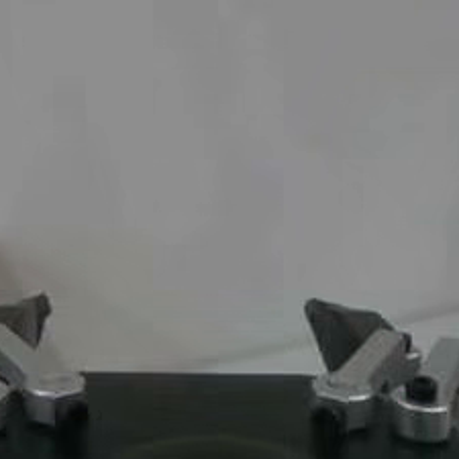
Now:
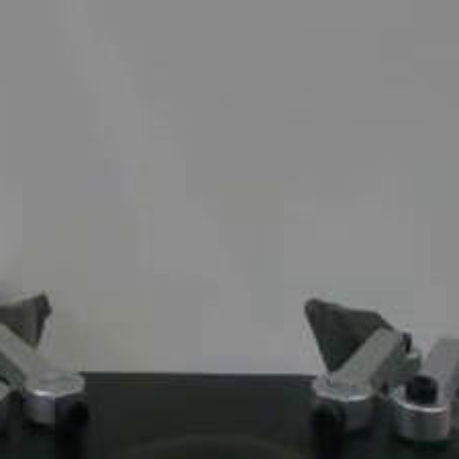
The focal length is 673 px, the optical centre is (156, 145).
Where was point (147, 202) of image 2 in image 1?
[144, 160]
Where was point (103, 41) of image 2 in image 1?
out of view
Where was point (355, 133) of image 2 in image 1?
[353, 90]
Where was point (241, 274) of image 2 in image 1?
[237, 231]
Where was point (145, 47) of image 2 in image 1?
[142, 2]
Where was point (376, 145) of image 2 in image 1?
[374, 102]
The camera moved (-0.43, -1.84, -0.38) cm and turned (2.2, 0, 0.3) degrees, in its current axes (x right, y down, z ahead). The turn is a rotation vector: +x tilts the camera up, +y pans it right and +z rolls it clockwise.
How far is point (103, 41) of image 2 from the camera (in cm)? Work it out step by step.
Match in image 1: out of view, so can't triangulate
Depth by eye ≈ 70.8 cm
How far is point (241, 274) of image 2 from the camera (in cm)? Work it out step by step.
Match in image 1: (237, 231)
Lens distortion: small
With the camera's turn undone = (237, 231) rotated by (-2.2, 0, -0.3) degrees = (238, 257)
Disparity in y = 257 − 274 = -17 px
Pixels from centre = 257 − 145 = 112 px
Depth = (focal length × move down − pixels from centre × move ahead) / disparity = (673 × (-1.84) − 112 × (-0.38)) / (-17) = (-1238.32 − (-42.56)) / (-17) = -1195.76 / (-17) = 70.3 cm
